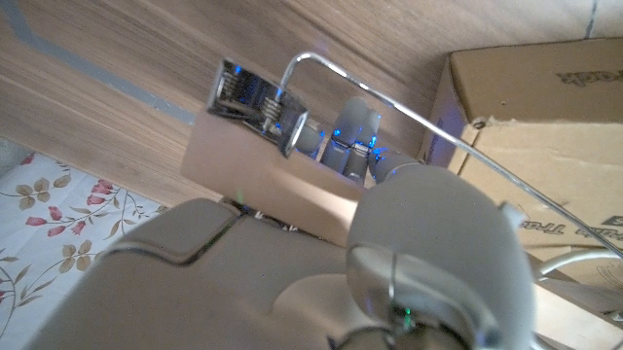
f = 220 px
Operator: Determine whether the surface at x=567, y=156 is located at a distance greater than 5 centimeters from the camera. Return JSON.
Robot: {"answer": true}
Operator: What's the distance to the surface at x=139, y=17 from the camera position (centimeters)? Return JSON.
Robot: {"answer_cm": 16.2}
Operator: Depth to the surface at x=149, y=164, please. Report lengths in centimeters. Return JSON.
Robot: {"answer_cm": 31.4}
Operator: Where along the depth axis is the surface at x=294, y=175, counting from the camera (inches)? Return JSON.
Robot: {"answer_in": 3.6}
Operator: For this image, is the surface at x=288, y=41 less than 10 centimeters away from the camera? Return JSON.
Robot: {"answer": false}
